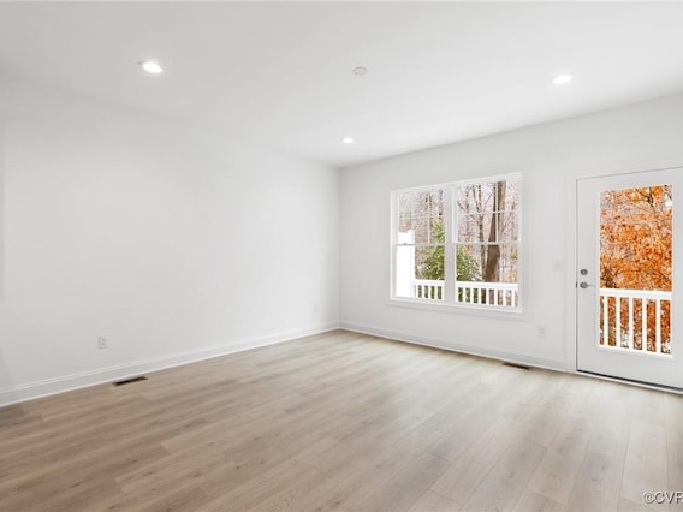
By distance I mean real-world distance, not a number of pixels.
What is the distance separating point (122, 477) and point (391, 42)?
3.28 meters

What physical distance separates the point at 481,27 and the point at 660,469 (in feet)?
9.73

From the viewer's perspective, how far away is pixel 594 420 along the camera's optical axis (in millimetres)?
2770

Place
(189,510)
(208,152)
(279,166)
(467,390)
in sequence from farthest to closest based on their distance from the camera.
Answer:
(279,166)
(208,152)
(467,390)
(189,510)

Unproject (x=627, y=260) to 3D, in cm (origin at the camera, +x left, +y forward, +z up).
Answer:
(-291, 364, -4)

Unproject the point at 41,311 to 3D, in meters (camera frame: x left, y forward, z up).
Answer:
(2.70, 3.09, -0.50)

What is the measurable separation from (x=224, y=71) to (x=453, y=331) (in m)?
4.04

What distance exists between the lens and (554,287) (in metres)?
4.02

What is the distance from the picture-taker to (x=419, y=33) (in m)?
2.41

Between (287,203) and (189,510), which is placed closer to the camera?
(189,510)

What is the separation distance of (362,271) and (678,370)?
385 centimetres

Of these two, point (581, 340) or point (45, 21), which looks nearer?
point (45, 21)

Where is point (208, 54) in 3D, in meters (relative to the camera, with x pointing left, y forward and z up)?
(1.01, 2.62, 1.52)

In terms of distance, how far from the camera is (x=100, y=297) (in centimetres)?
343

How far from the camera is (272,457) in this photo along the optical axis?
2222 millimetres

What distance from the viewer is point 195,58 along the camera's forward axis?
2.67m

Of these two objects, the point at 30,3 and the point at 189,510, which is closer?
the point at 189,510

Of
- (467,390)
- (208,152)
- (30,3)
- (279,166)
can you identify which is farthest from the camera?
(279,166)

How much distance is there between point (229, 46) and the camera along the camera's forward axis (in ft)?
8.27

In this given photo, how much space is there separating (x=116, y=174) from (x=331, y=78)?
94.7 inches

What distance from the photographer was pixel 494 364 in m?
4.14

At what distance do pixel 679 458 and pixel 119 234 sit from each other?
485 cm

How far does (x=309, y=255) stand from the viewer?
5.64 metres
